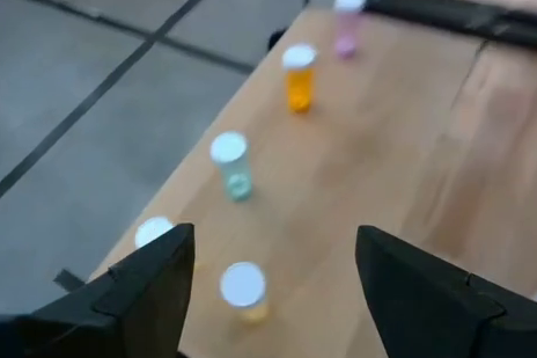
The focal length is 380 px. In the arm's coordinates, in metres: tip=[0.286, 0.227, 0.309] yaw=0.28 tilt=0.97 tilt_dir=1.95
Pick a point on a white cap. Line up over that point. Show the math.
White cap: at (242, 279)
Going straight down, the gripper lands at: (301, 354)
Gap right in the image ≈ -0.030 m
Gap up in the image ≈ 0.032 m
Image right, in the arm's axes = (cos(yaw), sin(yaw)) = (cos(0.28), sin(0.28)) = (0.961, 0.276)
Image up, in the arm's axes = (-sin(yaw), cos(yaw)) = (-0.276, 0.961)
Move = gap right * image right + gap up * image up = -0.030 * (0.961, 0.276) + 0.032 * (-0.276, 0.961) = (-0.038, 0.022) m
Target = tip + move = (0.286, 0.227) + (-0.038, 0.022) = (0.248, 0.249) m
Distance to move = sqrt((-0.038)^2 + 0.022^2) = 0.044 m
Already lined up (within 0.02 m)? 0.044 >= 0.02, so no
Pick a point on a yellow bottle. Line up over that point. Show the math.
Yellow bottle: at (299, 57)
Going straight down, the gripper lands at: (301, 354)
Gap right in the image ≈ 0.017 m
Gap up in the image ≈ 0.219 m
Image right, in the arm's axes = (cos(yaw), sin(yaw)) = (cos(0.28), sin(0.28)) = (0.961, 0.276)
Image up, in the arm's axes = (-sin(yaw), cos(yaw)) = (-0.276, 0.961)
Move = gap right * image right + gap up * image up = 0.017 * (0.961, 0.276) + 0.219 * (-0.276, 0.961) = (-0.044, 0.215) m
Target = tip + move = (0.286, 0.227) + (-0.044, 0.215) = (0.242, 0.442) m
Distance to move = sqrt((-0.044)^2 + 0.215^2) = 0.219 m
Already lined up (within 0.02 m)? 0.219 >= 0.02, so no
